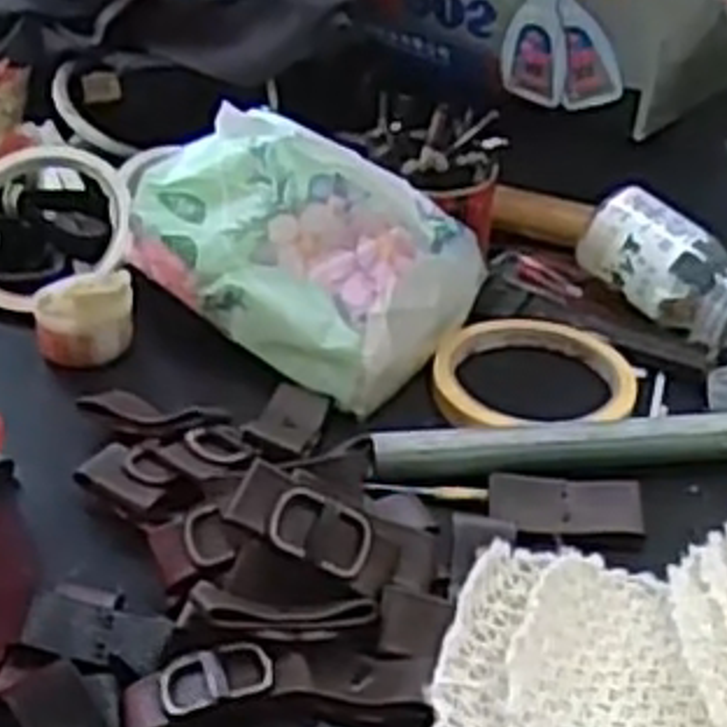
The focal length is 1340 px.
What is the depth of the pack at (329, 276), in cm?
62.7
